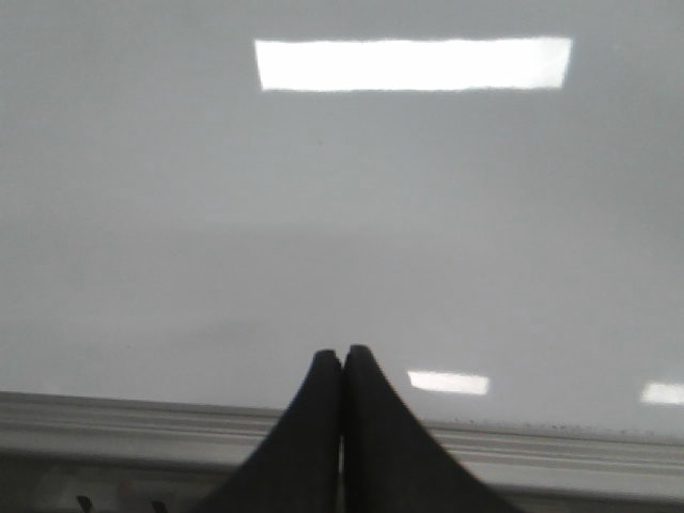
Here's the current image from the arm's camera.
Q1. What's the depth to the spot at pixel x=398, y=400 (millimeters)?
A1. 90 mm.

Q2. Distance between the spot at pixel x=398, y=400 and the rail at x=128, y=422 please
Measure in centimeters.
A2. 12.8 cm.

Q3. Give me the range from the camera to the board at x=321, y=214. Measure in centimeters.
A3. 18.9 cm.

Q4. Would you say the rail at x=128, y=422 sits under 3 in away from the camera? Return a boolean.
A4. False

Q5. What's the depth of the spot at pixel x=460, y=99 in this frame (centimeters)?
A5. 18.9 cm.

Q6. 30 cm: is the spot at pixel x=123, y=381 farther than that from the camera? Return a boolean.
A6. False

